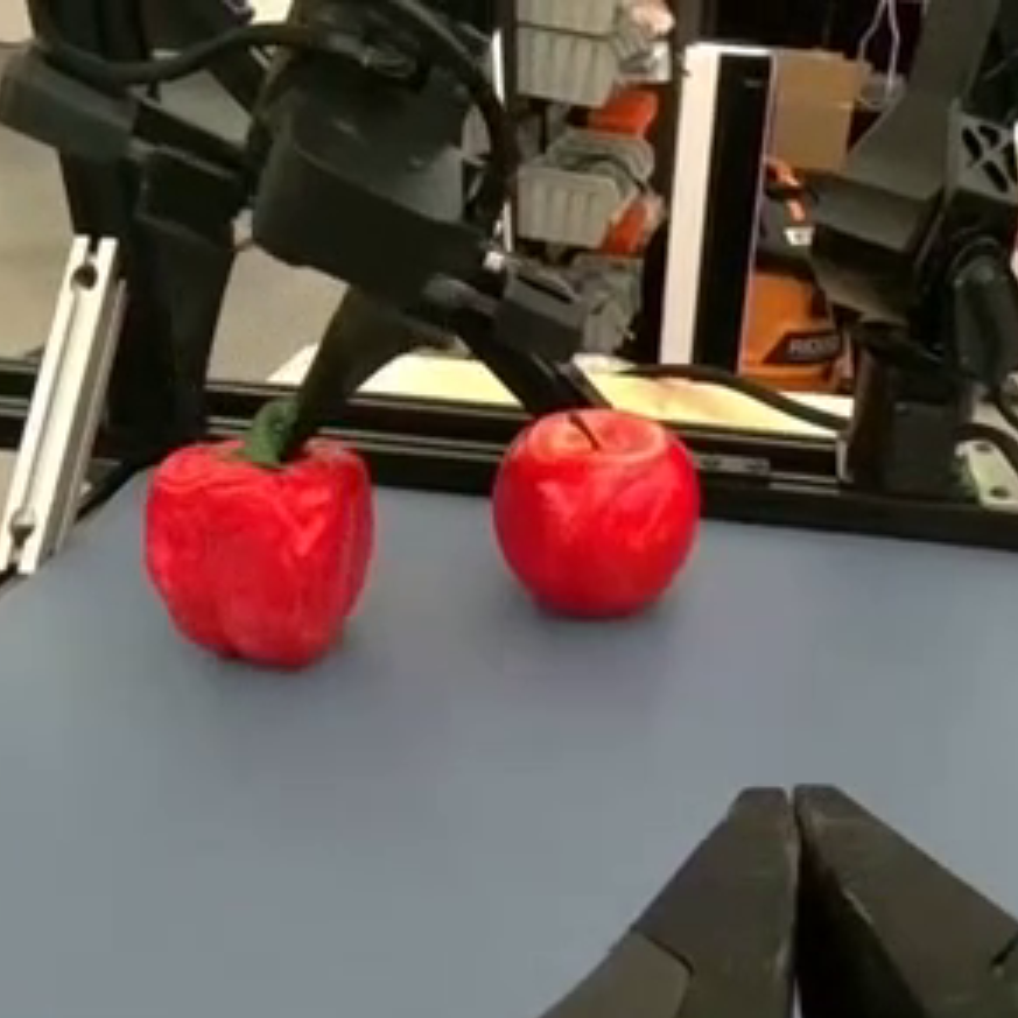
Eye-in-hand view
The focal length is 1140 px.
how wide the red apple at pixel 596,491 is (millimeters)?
approx. 76 millimeters
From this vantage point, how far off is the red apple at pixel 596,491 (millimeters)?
approx. 413 millimeters
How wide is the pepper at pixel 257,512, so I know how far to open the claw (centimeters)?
approx. 8 centimeters
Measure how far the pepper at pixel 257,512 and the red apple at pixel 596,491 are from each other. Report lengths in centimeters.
approx. 12 centimeters
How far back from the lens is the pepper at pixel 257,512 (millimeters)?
approx. 383 millimeters
